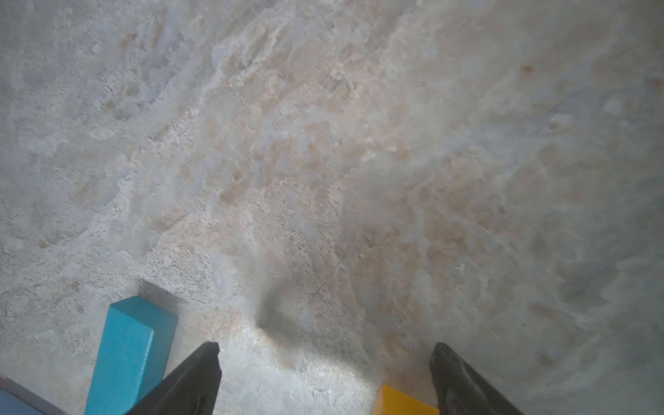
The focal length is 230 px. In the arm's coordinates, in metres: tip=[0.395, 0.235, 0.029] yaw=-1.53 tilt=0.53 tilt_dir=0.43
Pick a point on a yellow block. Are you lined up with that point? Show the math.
Yellow block: at (395, 402)
Going straight down, the gripper lands at: (329, 337)
Gap right in the image ≈ 0.028 m
Gap up in the image ≈ -0.019 m
Image right, in the arm's axes = (cos(yaw), sin(yaw)) = (cos(-1.53), sin(-1.53)) = (0.041, -0.999)
Image up, in the arm's axes = (-sin(yaw), cos(yaw)) = (0.999, 0.041)
Move = gap right × image right + gap up × image up = 0.028 × (0.041, -0.999) + (-0.019) × (0.999, 0.041) = (-0.018, -0.029) m
Target = tip + move = (0.395, 0.235) + (-0.018, -0.029) = (0.377, 0.206) m
Length of the move = √((-0.018)² + (-0.029)²) = 0.034 m
Lined up (within 0.02 m)? 0.034 ≥ 0.02, so no
